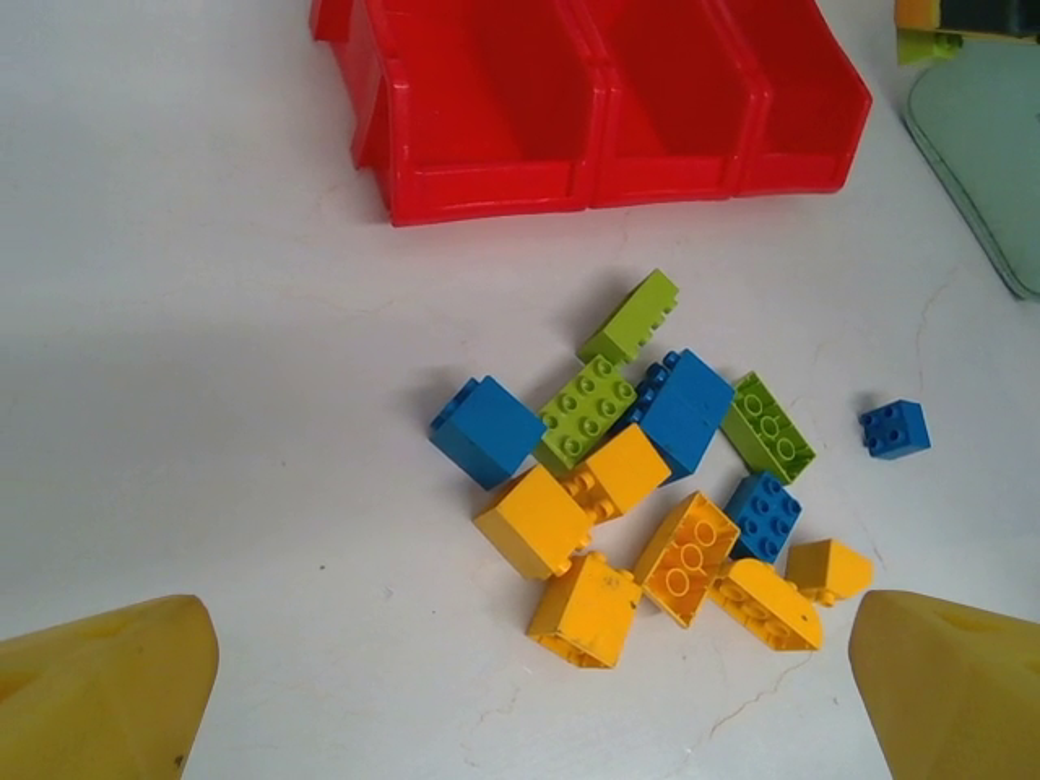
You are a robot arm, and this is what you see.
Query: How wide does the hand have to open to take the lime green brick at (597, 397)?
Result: I'd estimate 0.030m.
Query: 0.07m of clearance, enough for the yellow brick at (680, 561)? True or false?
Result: True
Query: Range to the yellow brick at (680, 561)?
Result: 0.315m or so.
